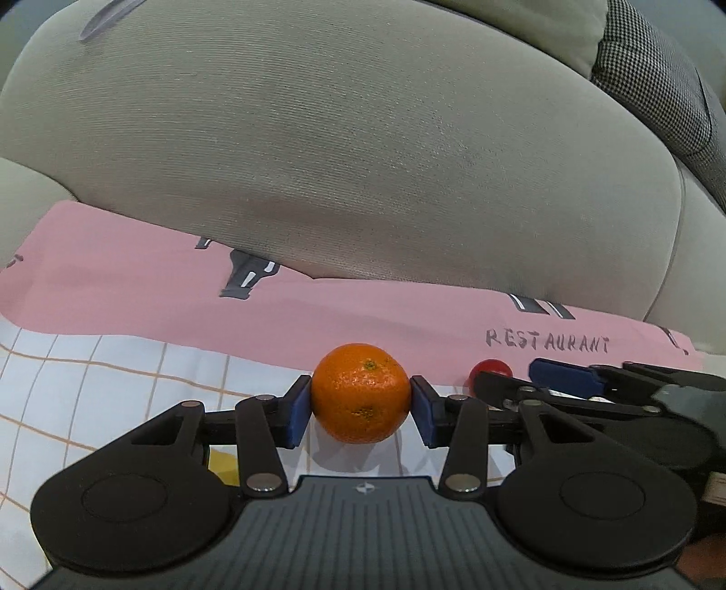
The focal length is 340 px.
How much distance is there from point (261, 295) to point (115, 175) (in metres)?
0.20

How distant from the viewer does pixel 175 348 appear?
16.9cm

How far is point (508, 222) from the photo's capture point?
294mm

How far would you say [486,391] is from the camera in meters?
0.17

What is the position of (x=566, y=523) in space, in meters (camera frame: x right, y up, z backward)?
(0.036, -0.039, -0.042)

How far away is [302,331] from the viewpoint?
0.21m

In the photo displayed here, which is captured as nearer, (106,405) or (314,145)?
(106,405)

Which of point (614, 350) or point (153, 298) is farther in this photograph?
point (614, 350)

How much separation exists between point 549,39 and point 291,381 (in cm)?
43.6

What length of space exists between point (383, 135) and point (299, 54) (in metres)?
0.10

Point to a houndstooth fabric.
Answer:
(649,77)

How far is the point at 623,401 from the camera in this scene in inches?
5.51

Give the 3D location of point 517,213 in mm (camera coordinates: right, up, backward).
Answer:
(145, 84, -292)

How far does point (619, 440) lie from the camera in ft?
0.27

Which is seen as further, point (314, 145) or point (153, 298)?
point (314, 145)

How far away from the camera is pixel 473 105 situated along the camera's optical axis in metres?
0.25

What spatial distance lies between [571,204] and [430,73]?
0.19m

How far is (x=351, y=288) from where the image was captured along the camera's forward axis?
250 mm
